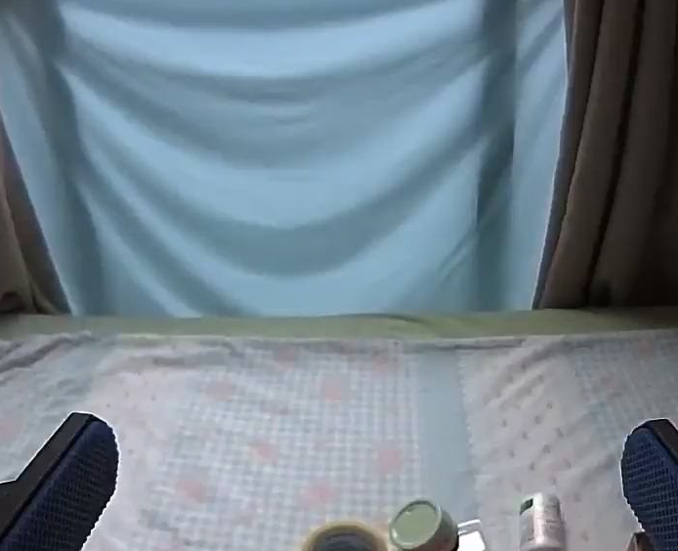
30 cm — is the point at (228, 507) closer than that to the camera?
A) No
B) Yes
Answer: A
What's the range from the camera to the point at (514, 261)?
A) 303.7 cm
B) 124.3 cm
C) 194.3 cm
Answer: B
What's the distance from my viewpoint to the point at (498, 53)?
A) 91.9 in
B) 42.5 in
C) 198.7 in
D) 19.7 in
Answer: B
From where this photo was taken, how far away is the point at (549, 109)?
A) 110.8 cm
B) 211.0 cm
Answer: A
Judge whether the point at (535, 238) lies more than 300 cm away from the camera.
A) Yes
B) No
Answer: B
